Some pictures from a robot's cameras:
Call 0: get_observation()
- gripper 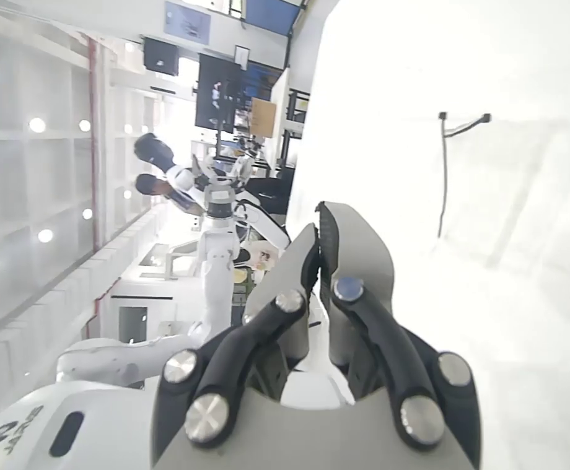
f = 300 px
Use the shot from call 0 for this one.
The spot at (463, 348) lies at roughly nineteen centimetres from the camera.
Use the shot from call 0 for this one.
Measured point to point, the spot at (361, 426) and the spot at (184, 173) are one hundred eighty-one centimetres apart.
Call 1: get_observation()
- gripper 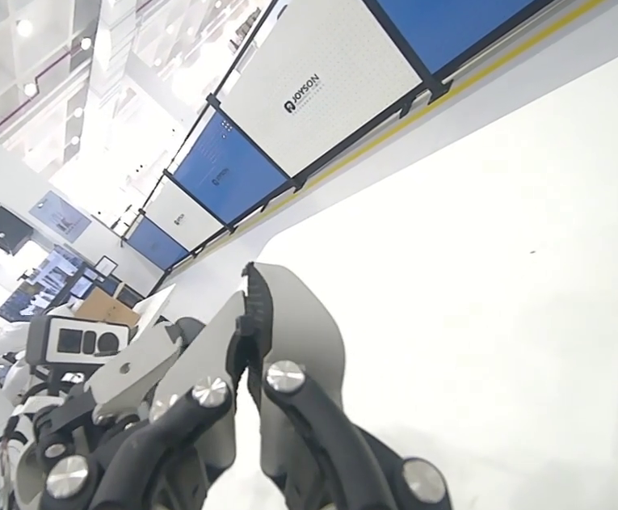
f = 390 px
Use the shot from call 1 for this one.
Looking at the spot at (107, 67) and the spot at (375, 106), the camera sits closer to the spot at (375, 106).
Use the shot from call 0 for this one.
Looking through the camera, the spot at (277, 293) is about ten centimetres away.
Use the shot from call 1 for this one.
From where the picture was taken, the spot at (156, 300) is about one hundred sixty-six centimetres away.
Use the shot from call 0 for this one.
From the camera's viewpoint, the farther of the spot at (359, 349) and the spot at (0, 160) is the spot at (0, 160).
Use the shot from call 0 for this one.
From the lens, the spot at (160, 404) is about seven centimetres away.
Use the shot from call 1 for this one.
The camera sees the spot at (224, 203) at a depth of three hundred sixty-three centimetres.
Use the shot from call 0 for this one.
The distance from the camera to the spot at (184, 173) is one hundred seventy-two centimetres.
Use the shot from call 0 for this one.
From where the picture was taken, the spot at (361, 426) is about six centimetres away.
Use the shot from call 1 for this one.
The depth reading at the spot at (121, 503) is six centimetres.
